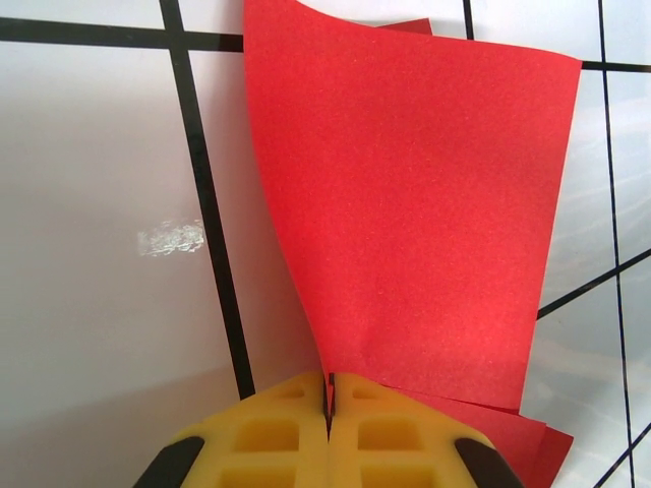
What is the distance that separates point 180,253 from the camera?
8.6cm

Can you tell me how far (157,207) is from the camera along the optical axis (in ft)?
0.274

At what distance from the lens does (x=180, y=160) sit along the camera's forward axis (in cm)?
8.6

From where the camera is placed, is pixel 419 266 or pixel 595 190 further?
pixel 595 190

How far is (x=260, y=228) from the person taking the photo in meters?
0.096

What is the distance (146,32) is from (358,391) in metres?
0.085

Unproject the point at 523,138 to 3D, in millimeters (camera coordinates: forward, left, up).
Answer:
(135, -67, 36)

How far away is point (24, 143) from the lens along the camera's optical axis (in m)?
0.071

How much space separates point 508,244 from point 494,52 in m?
0.063

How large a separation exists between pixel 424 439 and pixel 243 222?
0.193ft

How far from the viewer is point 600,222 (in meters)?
0.192

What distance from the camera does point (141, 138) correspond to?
82mm

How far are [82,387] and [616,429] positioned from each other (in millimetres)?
249

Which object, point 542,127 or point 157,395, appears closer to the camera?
point 157,395

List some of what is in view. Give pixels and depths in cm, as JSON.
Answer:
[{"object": "red paper", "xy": [418, 203], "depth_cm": 12.0}]

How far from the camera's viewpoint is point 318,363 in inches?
4.22

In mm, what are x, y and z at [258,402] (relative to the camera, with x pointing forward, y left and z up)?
(76, 12, -29)

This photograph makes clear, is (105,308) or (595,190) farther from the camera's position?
(595,190)
